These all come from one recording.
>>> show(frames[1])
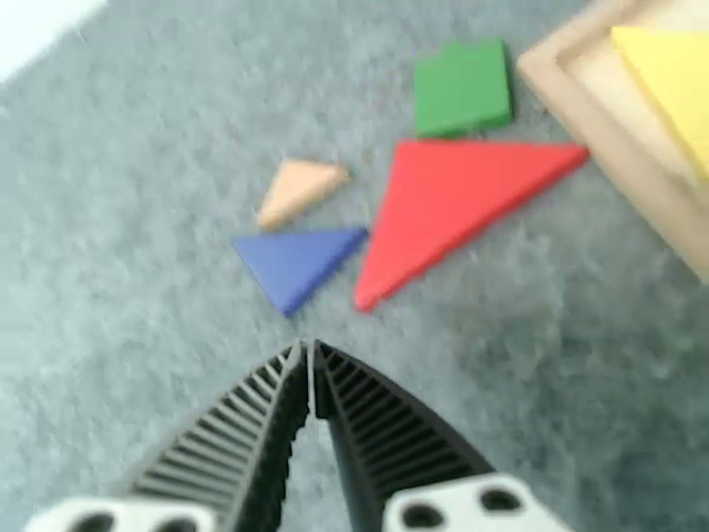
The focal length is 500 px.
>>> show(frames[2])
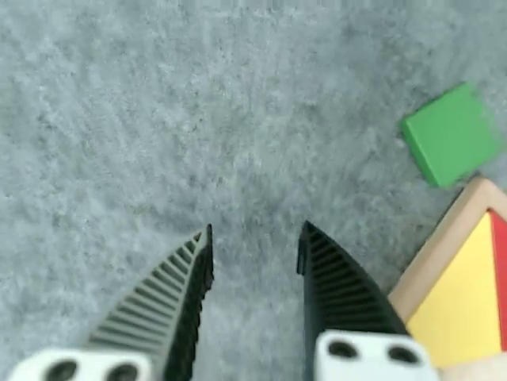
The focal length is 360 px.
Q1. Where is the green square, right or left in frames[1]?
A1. Right

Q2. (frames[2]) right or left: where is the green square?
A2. Right

